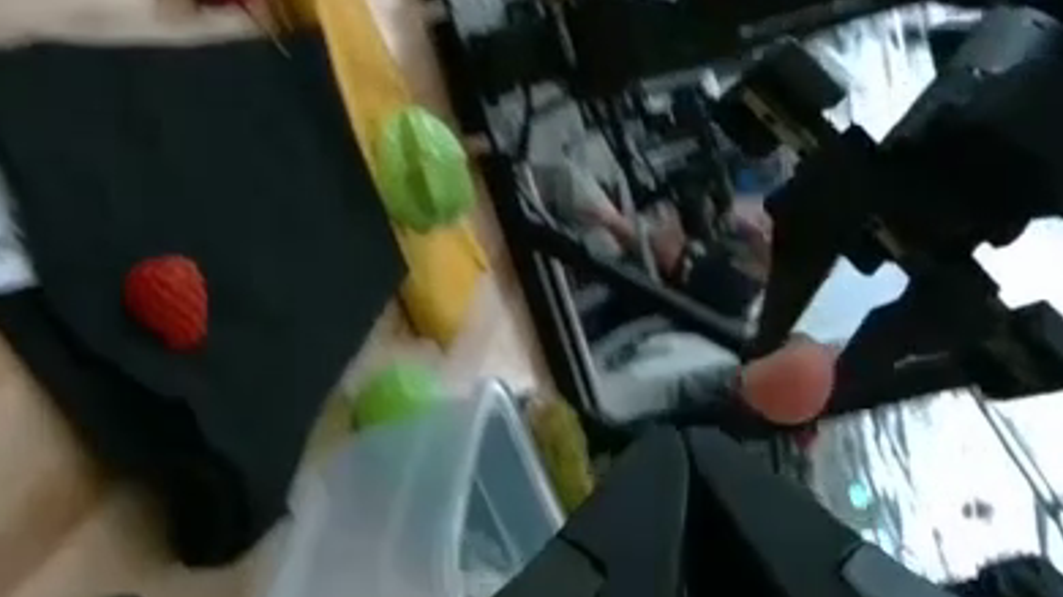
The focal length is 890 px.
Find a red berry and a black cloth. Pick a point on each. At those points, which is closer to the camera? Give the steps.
Red berry: pixel (164, 282), depth ≈ 27.1 cm
Black cloth: pixel (178, 148), depth ≈ 31.4 cm
Depths: 27.1 < 31.4
Closer: red berry
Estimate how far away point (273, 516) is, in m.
0.279
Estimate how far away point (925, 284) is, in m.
0.366
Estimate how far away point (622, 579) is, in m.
0.067
